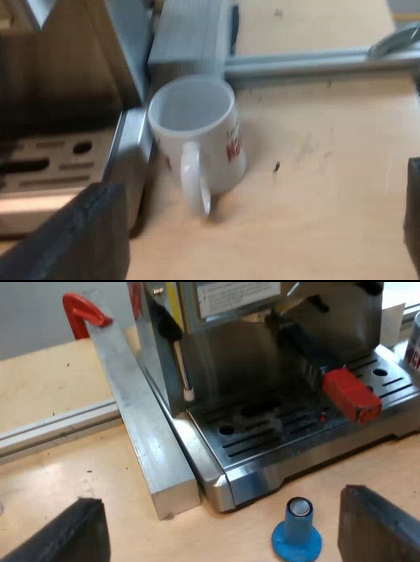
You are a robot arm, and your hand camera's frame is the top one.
Input: How big is the mug @ (199, 134) along its longest side?
Output: around 5 in
Input: What gripper opening do I need for the mug @ (199, 134)?
Output: around 3 in
